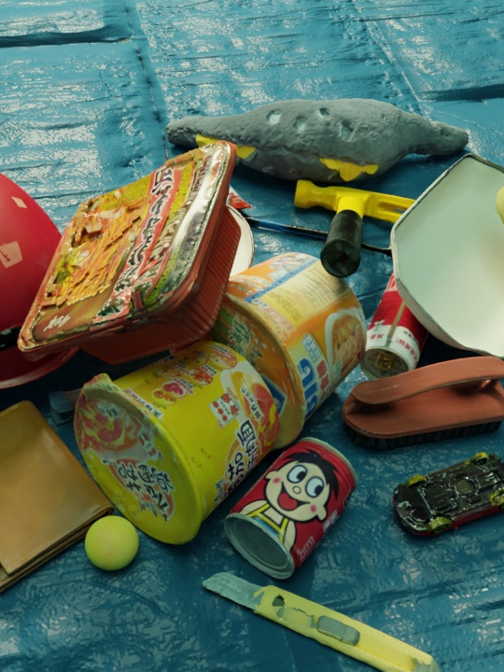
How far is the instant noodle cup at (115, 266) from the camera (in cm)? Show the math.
Opposite edges: (213, 142), (116, 363)
True size parallel to the image plane ~ 18.4 cm
Apparent size = sqrt((213 - 116)**2 + (363 - 142)**2) = 241 px
Focal length ~ 860 px
Depth = focal length * true size / apparent size = 860 * 18.4 / 241 = 65.7 cm
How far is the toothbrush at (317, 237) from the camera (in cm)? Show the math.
Opposite edges: (247, 220), (390, 251)
True size parallel to the image plane ~ 15.5 cm
Apparent size = sqrt((390 - 247)**2 + (251 - 220)**2) = 146 px
Depth = focal length * true size / apparent size = 860 * 15.5 / 146 = 91.3 cm
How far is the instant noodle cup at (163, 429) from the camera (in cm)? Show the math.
Opposite edges: (242, 356), (112, 504)
True size parallel to the image plane ~ 15.4 cm
Apparent size = sqrt((242 - 112)**2 + (504 - 356)**2) = 197 px
Depth = focal length * true size / apparent size = 860 * 15.4 / 197 = 67.2 cm
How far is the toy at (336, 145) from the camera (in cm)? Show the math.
Opposite edges: (168, 140), (468, 140)
True size parallel to the image plane ~ 33.7 cm
Apparent size = 468 - 168 = 300 px
Depth = focal length * true size / apparent size = 860 * 33.7 / 300 = 96.6 cm
